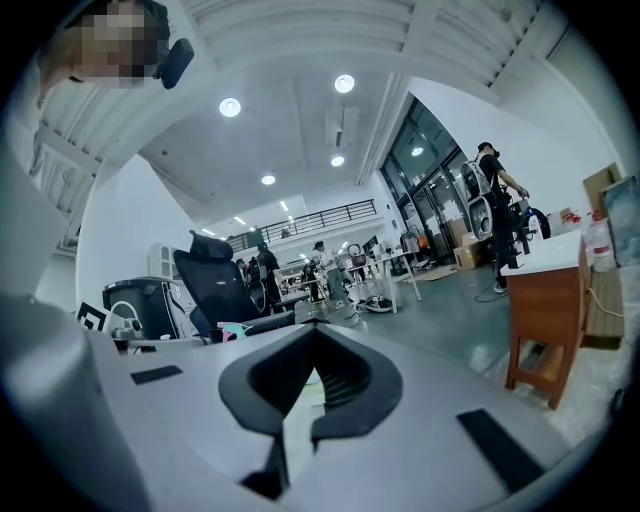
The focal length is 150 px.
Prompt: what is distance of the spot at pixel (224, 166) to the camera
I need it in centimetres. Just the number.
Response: 455.3

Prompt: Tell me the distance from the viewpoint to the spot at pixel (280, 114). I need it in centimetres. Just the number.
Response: 352.9

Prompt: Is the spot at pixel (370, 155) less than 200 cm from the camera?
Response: Nope.

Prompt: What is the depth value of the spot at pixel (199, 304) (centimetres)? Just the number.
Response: 52.5

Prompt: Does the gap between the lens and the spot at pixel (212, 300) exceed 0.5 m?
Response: Yep.

